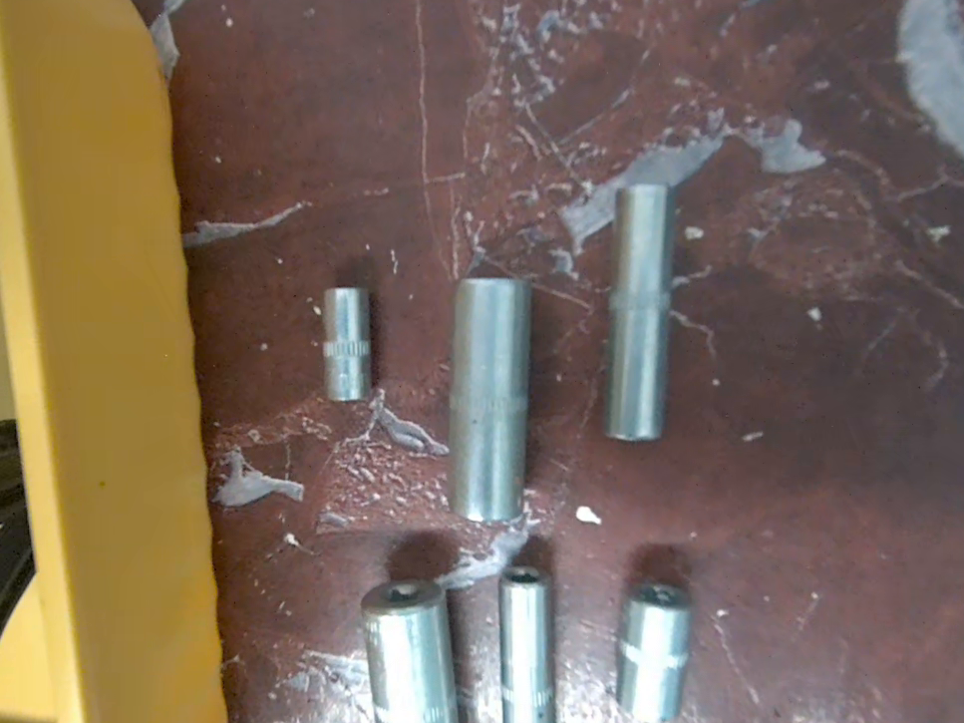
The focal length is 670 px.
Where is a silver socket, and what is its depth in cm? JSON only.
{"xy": [407, 622], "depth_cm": 15.1}
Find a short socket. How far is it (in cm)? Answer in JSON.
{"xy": [347, 306], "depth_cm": 15.4}
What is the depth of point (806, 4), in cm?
12.9
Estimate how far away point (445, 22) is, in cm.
14.7
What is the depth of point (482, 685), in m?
0.168
